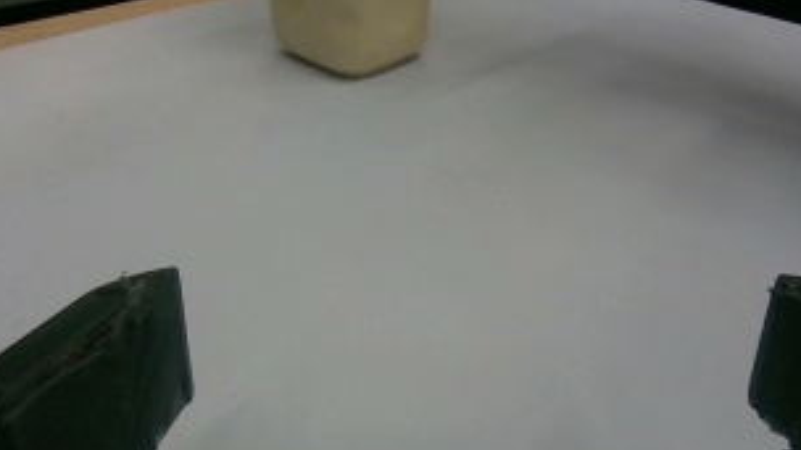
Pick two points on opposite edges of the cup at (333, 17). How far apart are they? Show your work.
Physical size ~ 9.8 cm
Opposite edges: (272, 17), (428, 17)
Size in the image = 428 - 272 = 156 px
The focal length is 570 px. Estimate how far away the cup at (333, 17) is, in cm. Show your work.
Distance from the camera = focal length * physical size / size in the image = 570 * 9.8 / 156 = 35.8 cm
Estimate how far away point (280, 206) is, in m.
0.254
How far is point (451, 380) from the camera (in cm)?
18.9
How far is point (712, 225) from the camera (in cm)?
26.7
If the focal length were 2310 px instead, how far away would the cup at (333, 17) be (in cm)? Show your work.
Distance from the camera = focal length * physical size / size in the image = 2310 * 9.8 / 156 = 145.1 cm
